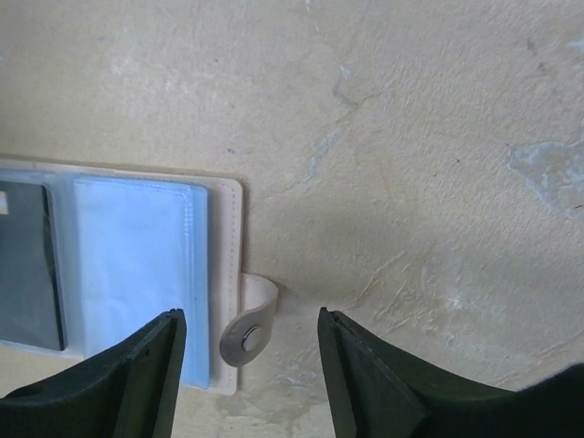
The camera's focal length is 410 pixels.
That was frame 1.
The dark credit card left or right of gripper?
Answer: Left
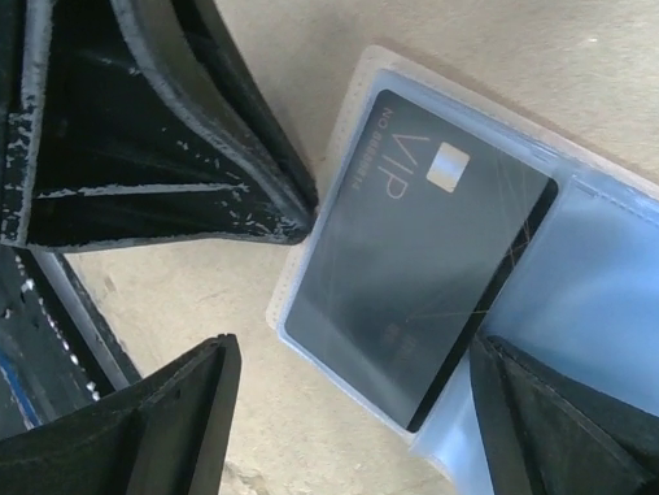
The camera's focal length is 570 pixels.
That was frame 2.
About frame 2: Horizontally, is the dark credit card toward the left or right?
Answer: Right
